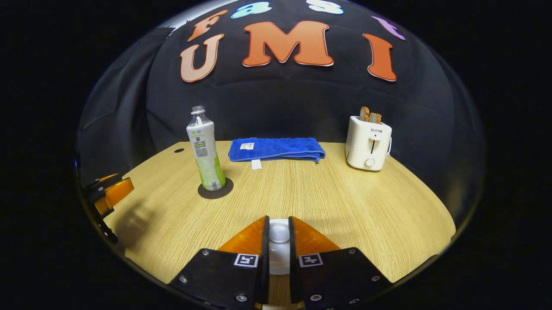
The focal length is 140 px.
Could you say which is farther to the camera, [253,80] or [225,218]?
[253,80]

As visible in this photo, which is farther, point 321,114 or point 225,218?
point 321,114

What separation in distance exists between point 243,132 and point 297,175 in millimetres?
397

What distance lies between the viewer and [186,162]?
45.4 cm

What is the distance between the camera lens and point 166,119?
60.6 cm

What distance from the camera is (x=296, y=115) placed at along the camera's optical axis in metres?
0.587

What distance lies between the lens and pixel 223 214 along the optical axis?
0.789 feet

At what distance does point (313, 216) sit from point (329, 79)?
58.5 centimetres

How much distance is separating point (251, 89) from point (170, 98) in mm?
508

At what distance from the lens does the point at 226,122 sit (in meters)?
0.627

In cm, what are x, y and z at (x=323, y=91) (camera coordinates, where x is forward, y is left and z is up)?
(50.7, -20.4, 33.0)

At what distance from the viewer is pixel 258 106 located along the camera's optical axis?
579mm

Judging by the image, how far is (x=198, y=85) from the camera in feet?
1.707

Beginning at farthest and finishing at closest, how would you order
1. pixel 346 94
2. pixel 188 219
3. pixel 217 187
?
pixel 346 94 → pixel 217 187 → pixel 188 219

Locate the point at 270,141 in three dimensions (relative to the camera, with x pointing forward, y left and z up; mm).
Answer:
(596, 26, 88)

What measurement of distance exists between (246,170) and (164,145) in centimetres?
71.4

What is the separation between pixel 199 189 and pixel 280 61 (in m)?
0.619

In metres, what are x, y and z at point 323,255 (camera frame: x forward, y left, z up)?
(0.067, -0.032, -0.073)

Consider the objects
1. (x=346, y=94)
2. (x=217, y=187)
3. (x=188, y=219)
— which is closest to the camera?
(x=188, y=219)

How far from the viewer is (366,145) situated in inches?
14.44

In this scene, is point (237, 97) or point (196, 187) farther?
point (237, 97)

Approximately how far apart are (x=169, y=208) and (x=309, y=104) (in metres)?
0.648

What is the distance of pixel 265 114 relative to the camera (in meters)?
0.598
